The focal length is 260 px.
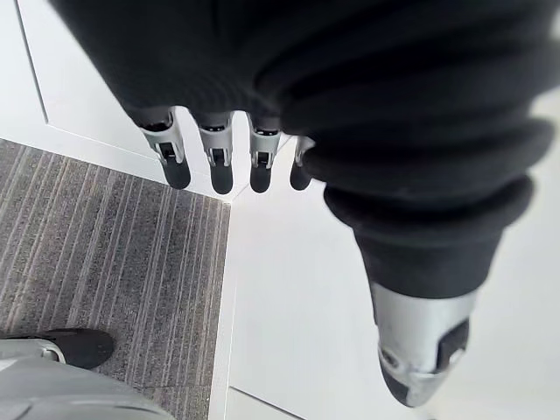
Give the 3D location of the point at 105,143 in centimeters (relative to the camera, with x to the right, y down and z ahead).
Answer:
(-34.9, -14.0, 51.4)

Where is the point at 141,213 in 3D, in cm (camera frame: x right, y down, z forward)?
(-32.8, -0.8, 60.2)

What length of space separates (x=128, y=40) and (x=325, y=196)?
6.0cm

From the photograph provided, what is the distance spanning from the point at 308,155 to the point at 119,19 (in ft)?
0.16

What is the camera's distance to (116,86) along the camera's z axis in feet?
0.26

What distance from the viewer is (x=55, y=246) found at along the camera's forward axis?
19.88 inches

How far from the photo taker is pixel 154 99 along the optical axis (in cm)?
8.2

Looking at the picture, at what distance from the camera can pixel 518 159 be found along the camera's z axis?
5.1cm

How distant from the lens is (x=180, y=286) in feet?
1.96

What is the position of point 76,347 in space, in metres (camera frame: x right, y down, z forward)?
(-0.347, 0.217, 0.437)

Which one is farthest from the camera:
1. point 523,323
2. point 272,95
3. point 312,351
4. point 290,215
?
point 290,215

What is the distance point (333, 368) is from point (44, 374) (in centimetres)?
24.0

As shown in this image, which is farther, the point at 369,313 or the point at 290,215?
the point at 290,215

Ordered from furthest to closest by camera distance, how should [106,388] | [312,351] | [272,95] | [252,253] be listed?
[252,253]
[312,351]
[106,388]
[272,95]

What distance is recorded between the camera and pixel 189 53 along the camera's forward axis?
62 millimetres

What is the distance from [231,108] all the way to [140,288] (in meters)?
0.58

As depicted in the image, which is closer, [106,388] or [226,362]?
[106,388]

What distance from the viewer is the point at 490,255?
63mm

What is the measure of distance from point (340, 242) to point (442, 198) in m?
0.26

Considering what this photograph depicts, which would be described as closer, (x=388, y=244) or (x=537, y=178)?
(x=388, y=244)

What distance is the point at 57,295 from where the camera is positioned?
0.48 metres

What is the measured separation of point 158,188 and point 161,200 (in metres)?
0.03

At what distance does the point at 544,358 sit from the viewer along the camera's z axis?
129 mm
